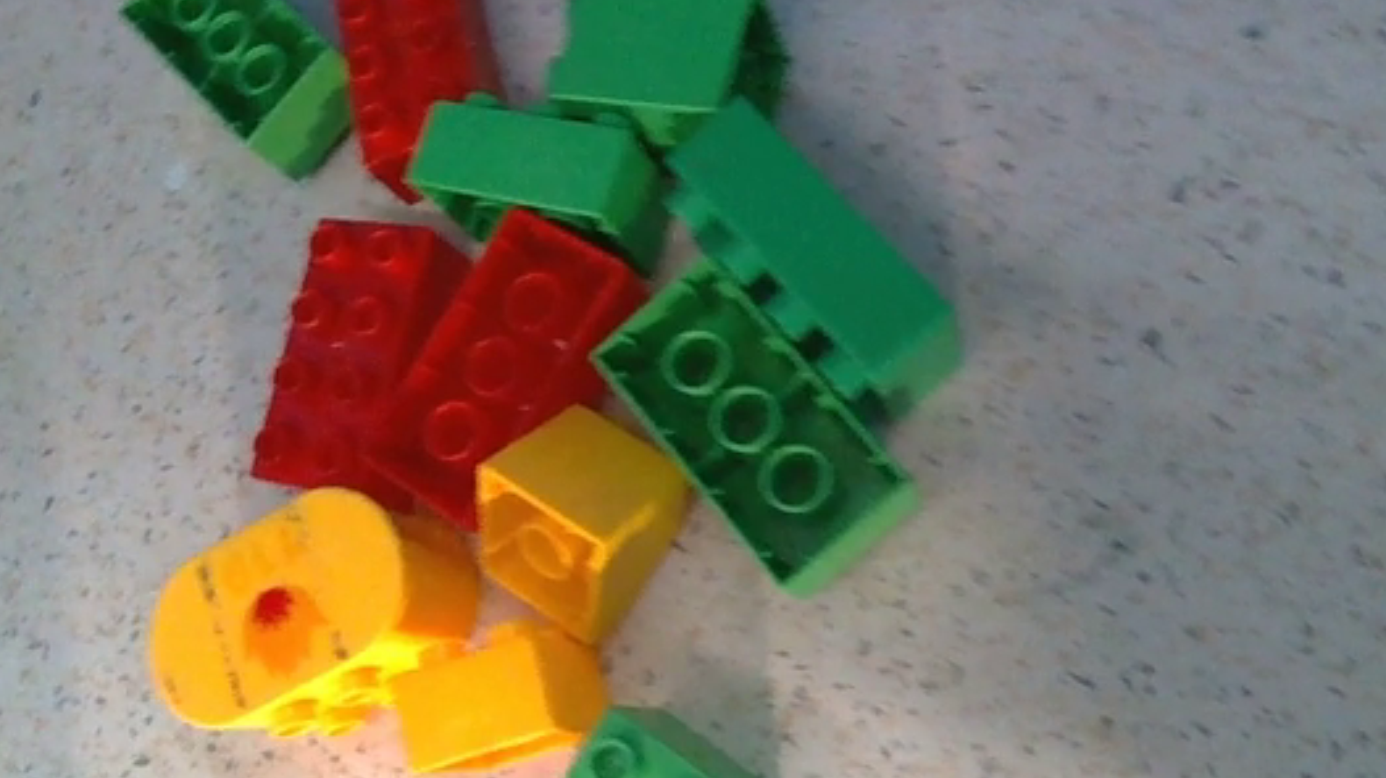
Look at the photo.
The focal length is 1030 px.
Horizontal move in the image needed to bring the green brick seen at <766, 440> to the green lego seen at <240, 45>: left.
For the green lego seen at <240, 45> versus the green brick seen at <766, 440> in the camera frame, the vertical direction is up.
